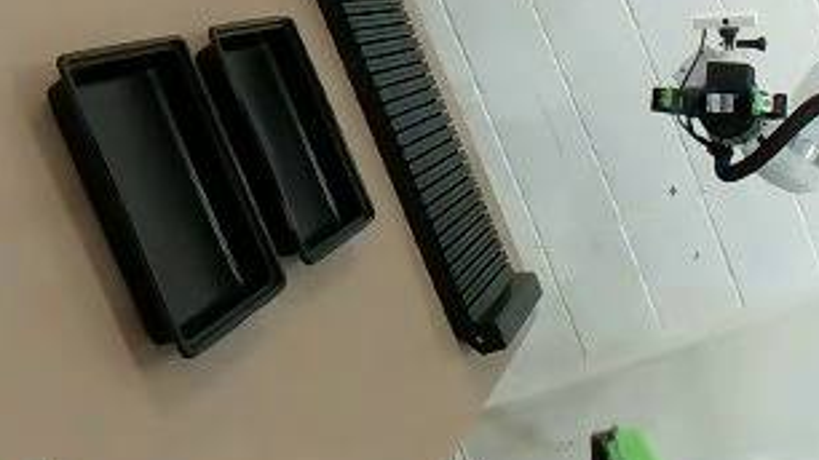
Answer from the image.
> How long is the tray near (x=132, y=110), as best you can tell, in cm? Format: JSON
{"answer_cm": 19}
